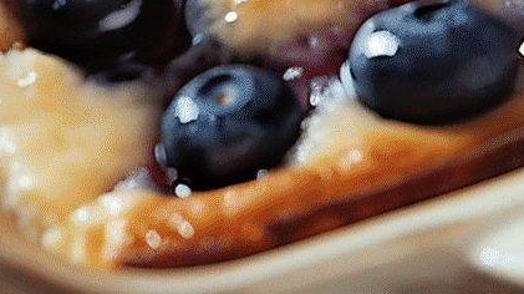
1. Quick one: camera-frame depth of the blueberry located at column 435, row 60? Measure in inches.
Somewhere near 11.4 inches.
